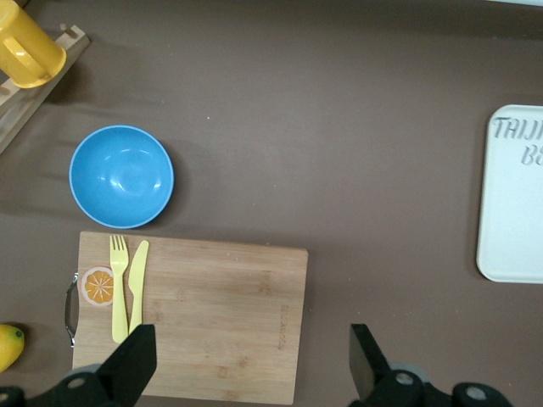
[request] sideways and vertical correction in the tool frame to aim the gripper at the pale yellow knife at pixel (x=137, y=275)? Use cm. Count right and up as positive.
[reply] (-18.8, -6.4)
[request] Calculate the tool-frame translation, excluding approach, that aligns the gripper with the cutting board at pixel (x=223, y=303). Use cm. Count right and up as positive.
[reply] (-6.4, -10.6)
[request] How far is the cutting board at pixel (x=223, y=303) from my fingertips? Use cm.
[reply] 33.2
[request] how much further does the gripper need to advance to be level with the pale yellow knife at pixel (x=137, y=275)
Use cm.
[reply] 30.2
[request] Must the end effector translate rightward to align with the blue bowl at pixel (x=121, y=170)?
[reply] no
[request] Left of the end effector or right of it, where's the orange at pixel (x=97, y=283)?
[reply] left
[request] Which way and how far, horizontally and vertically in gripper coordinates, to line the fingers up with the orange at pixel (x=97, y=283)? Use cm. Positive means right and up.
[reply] (-24.4, -7.4)
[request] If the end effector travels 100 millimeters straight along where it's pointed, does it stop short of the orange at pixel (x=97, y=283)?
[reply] yes
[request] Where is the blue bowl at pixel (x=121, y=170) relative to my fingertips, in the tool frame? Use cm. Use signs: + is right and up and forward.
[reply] (-20.7, 8.8, 30.9)
